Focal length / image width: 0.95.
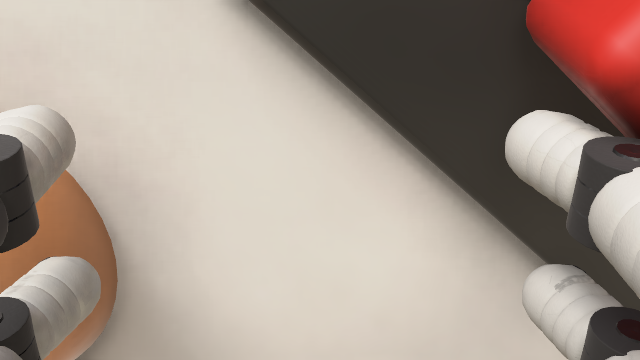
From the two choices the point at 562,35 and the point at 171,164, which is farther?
the point at 171,164

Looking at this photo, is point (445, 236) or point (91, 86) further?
point (445, 236)

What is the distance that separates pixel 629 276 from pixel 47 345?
0.110 m

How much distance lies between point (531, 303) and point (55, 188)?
13.3 centimetres

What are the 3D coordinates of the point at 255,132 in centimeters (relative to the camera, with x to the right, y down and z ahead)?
(-1.8, -1.4, 17.5)

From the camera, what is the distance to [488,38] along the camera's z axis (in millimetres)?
149

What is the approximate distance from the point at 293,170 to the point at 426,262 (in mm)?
53

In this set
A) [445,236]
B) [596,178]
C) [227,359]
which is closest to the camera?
[596,178]

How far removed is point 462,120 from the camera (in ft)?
0.523

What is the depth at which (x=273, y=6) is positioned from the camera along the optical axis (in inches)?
5.78

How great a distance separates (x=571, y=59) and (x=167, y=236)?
12.9 cm

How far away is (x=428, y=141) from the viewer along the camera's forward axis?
16.2 cm

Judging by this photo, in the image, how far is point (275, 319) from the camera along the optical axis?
20.6cm

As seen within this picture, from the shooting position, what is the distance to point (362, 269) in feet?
0.644

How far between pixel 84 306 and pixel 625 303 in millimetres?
154

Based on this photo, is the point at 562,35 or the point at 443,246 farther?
the point at 443,246

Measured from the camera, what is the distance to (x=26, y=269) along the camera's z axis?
6.54 inches

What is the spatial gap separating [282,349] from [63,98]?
10.9 centimetres

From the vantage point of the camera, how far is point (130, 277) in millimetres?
199

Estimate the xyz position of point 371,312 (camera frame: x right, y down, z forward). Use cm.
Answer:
(1.7, 4.4, 20.4)

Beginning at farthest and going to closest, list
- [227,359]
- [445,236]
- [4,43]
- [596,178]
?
1. [227,359]
2. [445,236]
3. [4,43]
4. [596,178]

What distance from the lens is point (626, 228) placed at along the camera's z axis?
0.092 m

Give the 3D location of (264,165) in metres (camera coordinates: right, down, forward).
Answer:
(-0.016, -0.004, 0.180)
